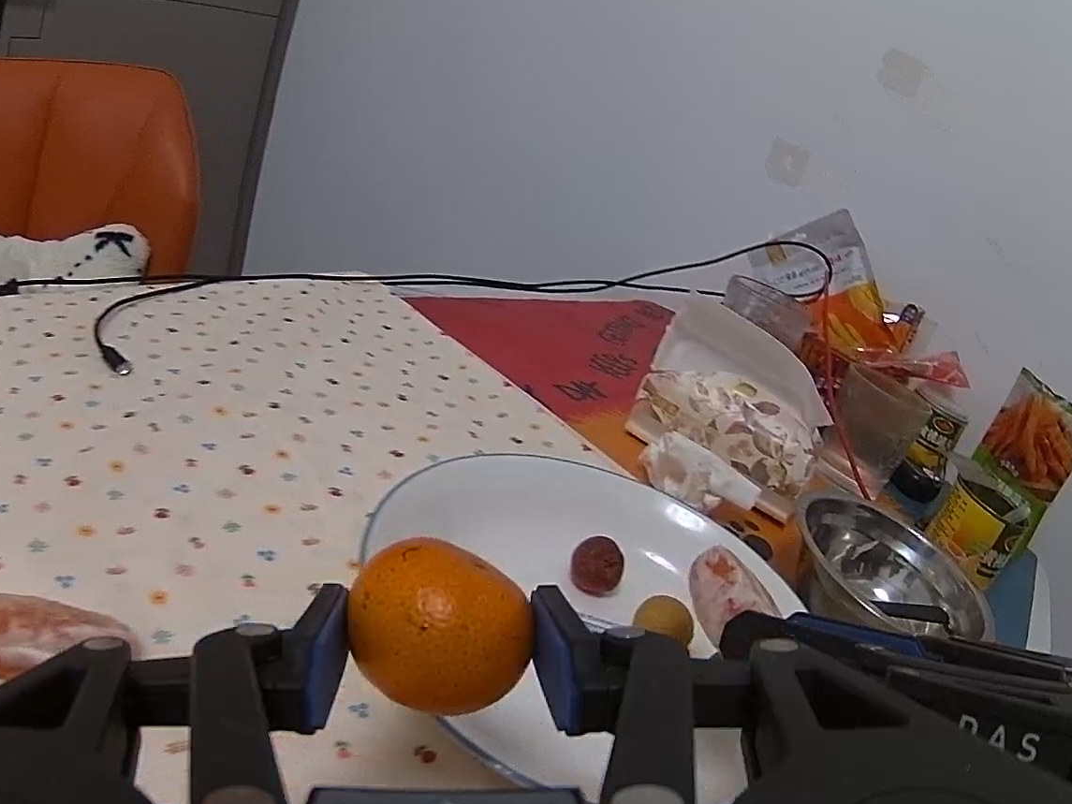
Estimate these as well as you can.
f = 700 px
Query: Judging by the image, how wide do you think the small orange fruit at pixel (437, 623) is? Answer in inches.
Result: 1.5 in.
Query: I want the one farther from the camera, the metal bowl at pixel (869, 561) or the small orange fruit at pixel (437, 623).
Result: The metal bowl.
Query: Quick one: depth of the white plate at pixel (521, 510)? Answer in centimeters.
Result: 33.0 cm.
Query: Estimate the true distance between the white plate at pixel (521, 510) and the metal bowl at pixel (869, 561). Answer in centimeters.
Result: 23.9 cm.
